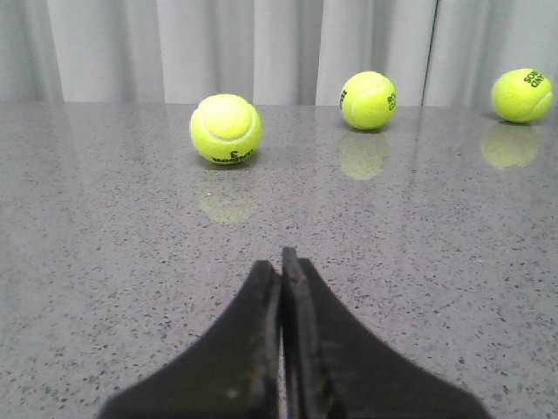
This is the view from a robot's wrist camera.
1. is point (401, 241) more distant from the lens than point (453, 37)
Nope
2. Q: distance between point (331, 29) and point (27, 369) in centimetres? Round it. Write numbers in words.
Fifty-five centimetres
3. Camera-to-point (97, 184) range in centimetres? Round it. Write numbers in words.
Thirty-nine centimetres
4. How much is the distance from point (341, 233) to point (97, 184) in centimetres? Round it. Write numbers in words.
Twenty-three centimetres
